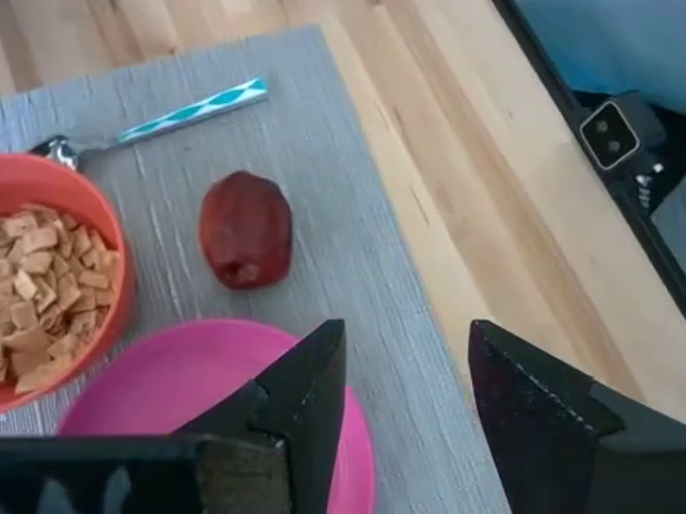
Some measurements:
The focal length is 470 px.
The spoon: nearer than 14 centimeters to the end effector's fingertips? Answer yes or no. no
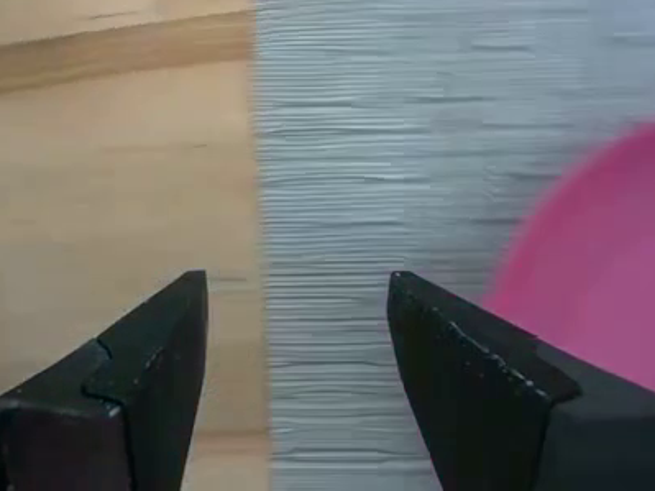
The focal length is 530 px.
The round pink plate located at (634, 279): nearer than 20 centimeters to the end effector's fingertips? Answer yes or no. yes
